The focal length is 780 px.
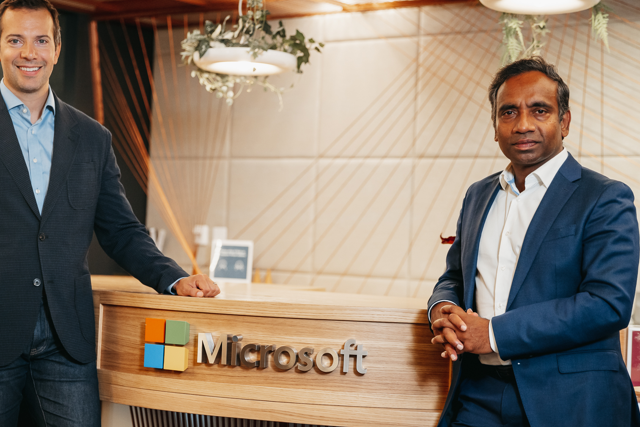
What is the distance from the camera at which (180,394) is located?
234 centimetres

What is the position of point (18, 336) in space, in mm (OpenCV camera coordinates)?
(-831, 338, 2104)

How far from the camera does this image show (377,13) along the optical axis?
16.8ft

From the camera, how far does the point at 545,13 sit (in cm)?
330

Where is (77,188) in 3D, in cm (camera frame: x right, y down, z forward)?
(-71, -7, 226)

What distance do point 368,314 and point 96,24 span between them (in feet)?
12.8

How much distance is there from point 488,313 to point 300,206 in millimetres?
3351

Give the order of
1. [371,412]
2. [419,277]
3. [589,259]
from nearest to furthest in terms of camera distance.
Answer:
1. [589,259]
2. [371,412]
3. [419,277]

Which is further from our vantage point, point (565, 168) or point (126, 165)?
point (126, 165)

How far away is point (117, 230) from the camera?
248 centimetres

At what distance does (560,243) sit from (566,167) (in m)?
0.20

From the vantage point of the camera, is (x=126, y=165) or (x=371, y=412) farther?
(x=126, y=165)

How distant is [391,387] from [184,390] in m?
0.62

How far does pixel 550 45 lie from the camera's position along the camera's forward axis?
4539 millimetres

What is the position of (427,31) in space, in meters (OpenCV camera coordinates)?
(0.67, -1.13, 4.93)

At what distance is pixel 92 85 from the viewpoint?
17.3ft

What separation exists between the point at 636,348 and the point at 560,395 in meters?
0.88

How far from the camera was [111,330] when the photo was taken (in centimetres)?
251

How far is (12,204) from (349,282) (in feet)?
10.4

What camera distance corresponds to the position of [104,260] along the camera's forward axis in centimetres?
533

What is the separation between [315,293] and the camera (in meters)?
2.99

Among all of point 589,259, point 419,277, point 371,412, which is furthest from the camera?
point 419,277

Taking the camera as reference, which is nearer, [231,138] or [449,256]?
[449,256]
